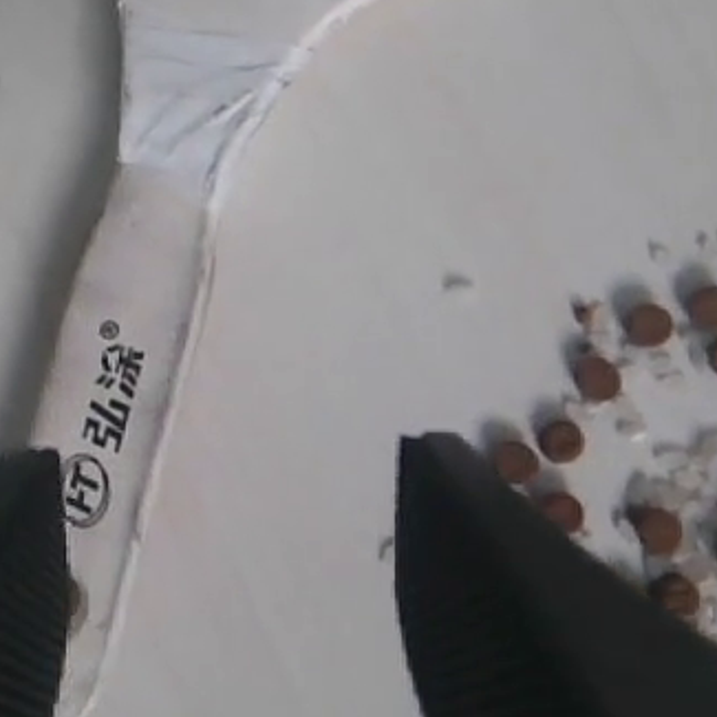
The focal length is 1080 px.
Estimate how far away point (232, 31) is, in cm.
20.2
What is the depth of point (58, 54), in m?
0.212
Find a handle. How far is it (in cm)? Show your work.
Position in the image: (124, 329)
Edge pixels: (35, 426), (155, 456)
Apparent size = √((155 − 35)² + (456 − 426)²) = 124 px
Physical size ≈ 2.2 cm
Depth = focal length × physical size ÷ apparent size = 1080 × 2.2 ÷ 124 = 19.2 cm
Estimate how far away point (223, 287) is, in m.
0.205
